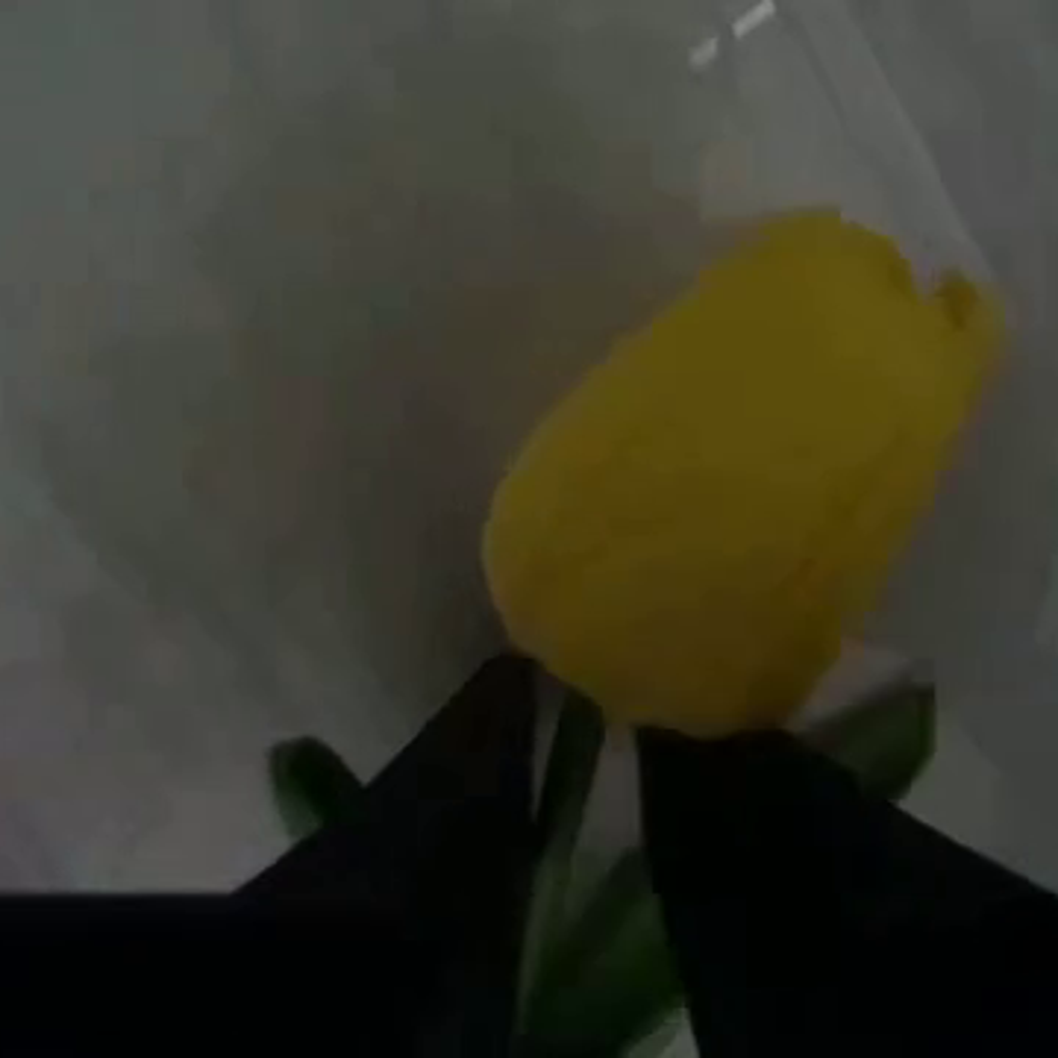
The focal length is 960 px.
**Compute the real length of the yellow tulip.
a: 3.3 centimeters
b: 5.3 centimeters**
b

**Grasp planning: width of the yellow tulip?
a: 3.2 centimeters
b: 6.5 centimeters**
a

